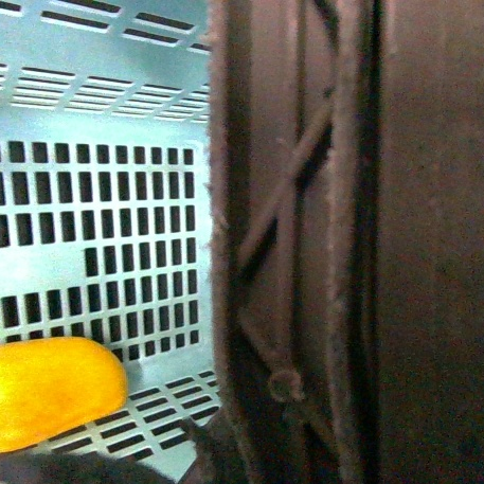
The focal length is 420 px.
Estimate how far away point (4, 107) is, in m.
0.256
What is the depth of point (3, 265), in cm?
27.0
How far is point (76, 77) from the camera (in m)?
0.217
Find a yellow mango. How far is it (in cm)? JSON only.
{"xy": [3, 397], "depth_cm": 24.0}
